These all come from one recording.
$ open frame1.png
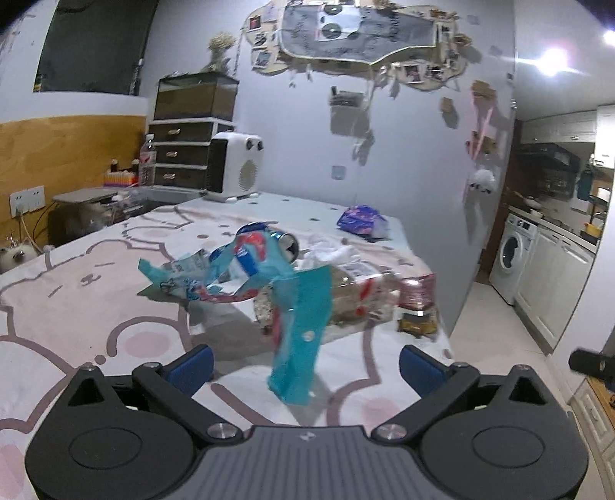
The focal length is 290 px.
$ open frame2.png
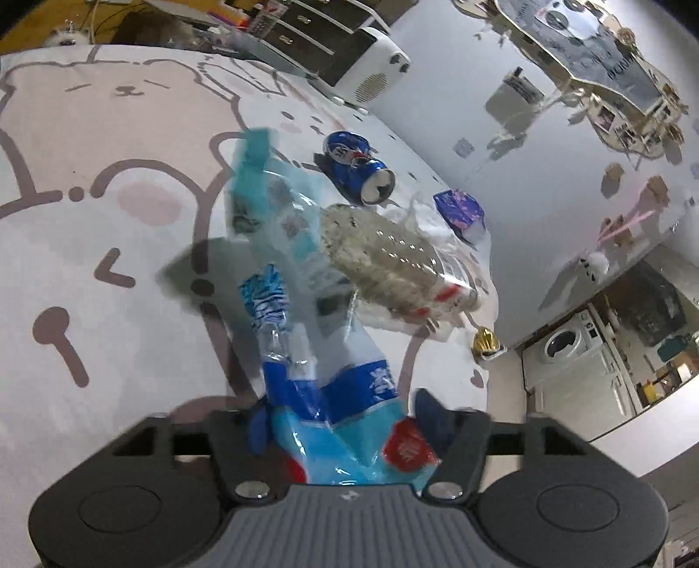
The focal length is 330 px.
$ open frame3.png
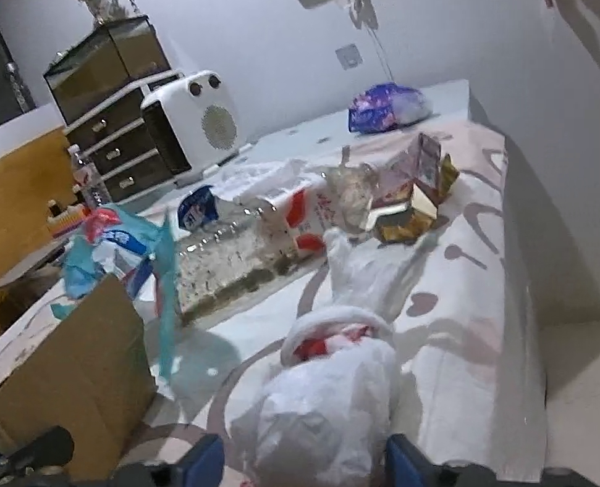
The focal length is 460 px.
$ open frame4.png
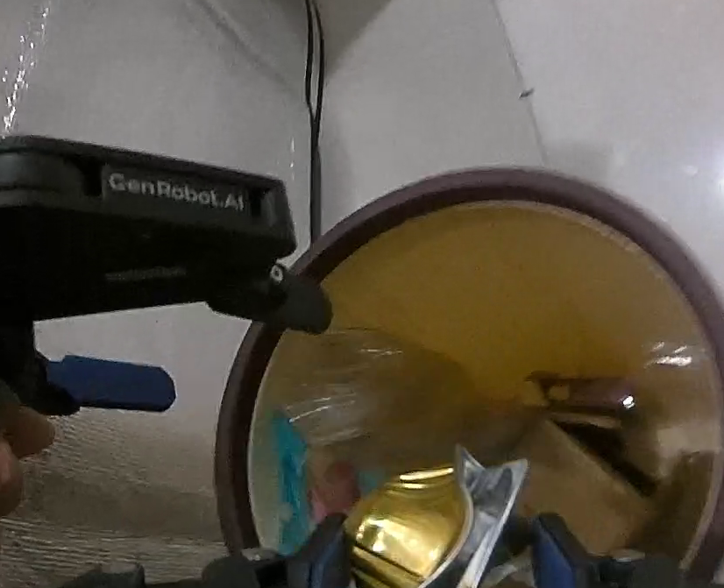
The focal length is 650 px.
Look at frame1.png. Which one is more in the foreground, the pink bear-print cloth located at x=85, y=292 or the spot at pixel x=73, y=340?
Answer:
spot at pixel x=73, y=340
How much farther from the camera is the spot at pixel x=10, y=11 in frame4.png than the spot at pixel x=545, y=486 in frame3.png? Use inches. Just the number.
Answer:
12.4
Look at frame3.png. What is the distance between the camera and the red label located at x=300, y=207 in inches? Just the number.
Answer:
14.5
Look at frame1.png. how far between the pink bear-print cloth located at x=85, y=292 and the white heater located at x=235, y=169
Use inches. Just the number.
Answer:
26.9
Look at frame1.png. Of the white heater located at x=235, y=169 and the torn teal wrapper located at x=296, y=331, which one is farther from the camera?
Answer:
white heater
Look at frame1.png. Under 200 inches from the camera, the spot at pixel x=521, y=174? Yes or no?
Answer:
Yes
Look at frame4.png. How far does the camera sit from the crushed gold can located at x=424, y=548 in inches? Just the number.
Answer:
4.8
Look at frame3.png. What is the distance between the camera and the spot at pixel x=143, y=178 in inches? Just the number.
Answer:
47.6
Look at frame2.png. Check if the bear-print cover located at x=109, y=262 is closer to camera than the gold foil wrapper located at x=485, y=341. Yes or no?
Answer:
Yes
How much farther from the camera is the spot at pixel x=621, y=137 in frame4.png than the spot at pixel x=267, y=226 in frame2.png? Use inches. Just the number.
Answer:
17.1
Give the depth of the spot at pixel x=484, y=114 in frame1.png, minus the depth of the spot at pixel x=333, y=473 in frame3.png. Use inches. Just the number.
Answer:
28.5
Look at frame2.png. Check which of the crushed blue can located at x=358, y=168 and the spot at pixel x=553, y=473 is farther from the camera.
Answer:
crushed blue can located at x=358, y=168
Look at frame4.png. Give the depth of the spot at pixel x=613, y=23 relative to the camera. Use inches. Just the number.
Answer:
25.2
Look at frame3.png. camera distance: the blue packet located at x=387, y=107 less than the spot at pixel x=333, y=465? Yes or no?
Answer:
No
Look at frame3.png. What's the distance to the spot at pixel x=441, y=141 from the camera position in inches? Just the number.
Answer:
21.2
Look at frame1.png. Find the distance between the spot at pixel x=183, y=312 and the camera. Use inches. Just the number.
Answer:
12.6
